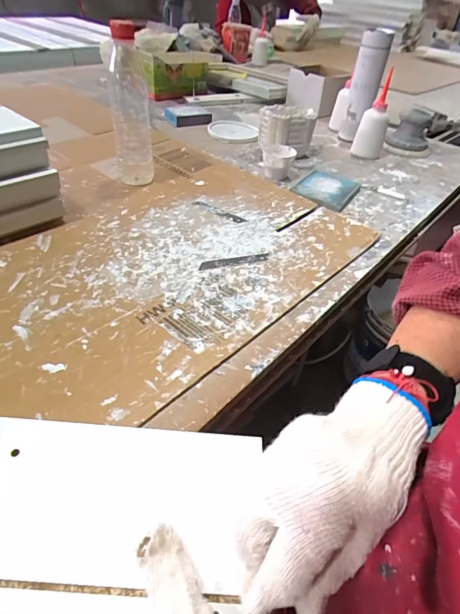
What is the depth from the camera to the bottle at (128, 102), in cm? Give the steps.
Opposite edges: (122, 20), (134, 186)
Real span across the view: about 26.1 cm
Span in the image = sqrt((134 - 122)^2 + (186 - 20)^2) = 166 px
Focal length: about 370 px
Depth = focal length * real span / span in the image = 370 * 26.1 / 166 = 58.2 cm
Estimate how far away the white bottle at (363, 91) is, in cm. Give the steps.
Opposite edges: (381, 27), (349, 142)
Real span across the view: about 27.4 cm
Span in the image = sqrt((381 - 349)^2 + (142 - 27)^2) = 119 px
Depth = focal length * real span / span in the image = 370 * 27.4 / 119 = 85.2 cm
